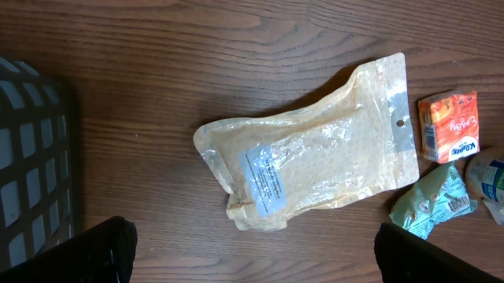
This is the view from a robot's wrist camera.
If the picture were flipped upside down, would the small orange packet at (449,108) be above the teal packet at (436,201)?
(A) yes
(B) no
B
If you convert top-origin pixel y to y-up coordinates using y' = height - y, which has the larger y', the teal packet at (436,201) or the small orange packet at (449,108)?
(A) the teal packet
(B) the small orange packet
B
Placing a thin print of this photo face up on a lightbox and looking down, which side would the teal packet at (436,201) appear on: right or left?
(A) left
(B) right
B
